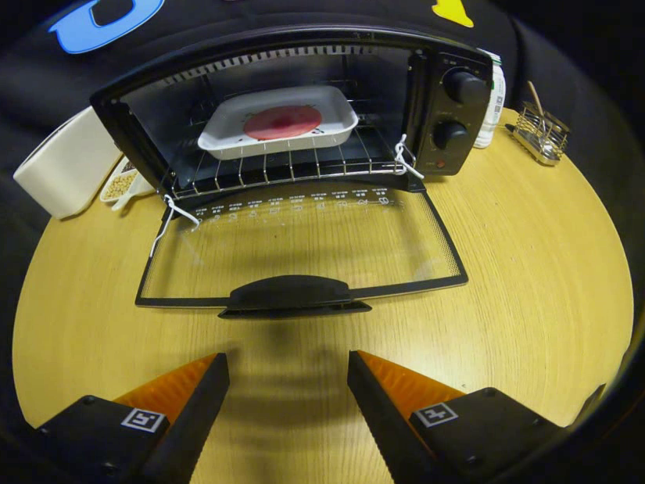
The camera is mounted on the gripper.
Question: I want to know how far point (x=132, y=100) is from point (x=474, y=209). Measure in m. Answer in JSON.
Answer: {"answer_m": 0.372}

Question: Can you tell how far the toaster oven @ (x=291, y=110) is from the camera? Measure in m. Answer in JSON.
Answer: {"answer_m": 0.228}

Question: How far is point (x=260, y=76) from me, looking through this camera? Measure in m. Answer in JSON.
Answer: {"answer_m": 0.293}

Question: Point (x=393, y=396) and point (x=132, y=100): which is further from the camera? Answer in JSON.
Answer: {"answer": "point (x=132, y=100)"}

